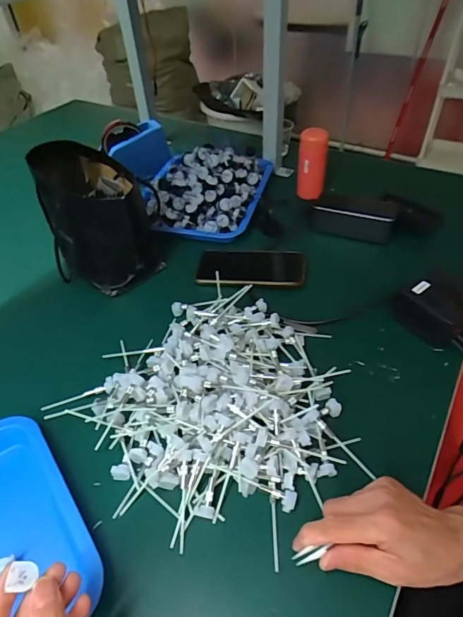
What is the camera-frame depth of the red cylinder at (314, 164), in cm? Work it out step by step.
Edge pixels: (315, 127), (309, 200)
True span across the view ≈ 13.3 cm
Apparent span = √((315 − 309)² + (200 − 127)²) = 73 px
Focal length ≈ 400 px
Distance = focal length × true span / apparent span = 400 × 13.3 / 73 = 72.9 cm
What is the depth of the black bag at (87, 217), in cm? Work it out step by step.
Edge pixels: (69, 140), (116, 295)
True span across the view ≈ 24.2 cm
Apparent span = √((116 − 69)² + (295 − 140)²) = 162 px
Distance = focal length × true span / apparent span = 400 × 24.2 / 162 = 59.8 cm
